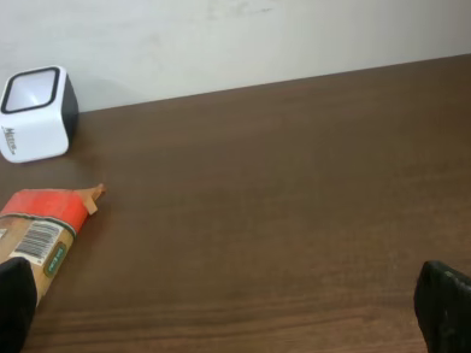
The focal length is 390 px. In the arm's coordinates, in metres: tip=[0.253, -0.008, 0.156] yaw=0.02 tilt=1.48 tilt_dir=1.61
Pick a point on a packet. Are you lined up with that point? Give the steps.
Packet: at (23, 247)
Where the gripper would land if it went straight down: below the image
Gap right in the image ≈ -0.191 m
Gap up in the image ≈ 0.168 m
Image right, in the arm's axes = (cos(yaw), sin(yaw)) = (cos(0.02), sin(0.02)) = (1.000, 0.020)
Image up, in the arm's axes = (-sin(yaw), cos(yaw)) = (-0.020, 1.000)
Move = gap right × image right + gap up × image up = -0.191 × (1.000, 0.020) + 0.168 × (-0.020, 1.000) = (-0.194, 0.164) m
Goal = tip + move = (0.253, -0.008) + (-0.194, 0.164) = (0.059, 0.156) m
Distance to move = √((-0.194)² + 0.164²) = 0.254 m
Lined up (within 0.02 m)? 0.254 ≥ 0.02, so no
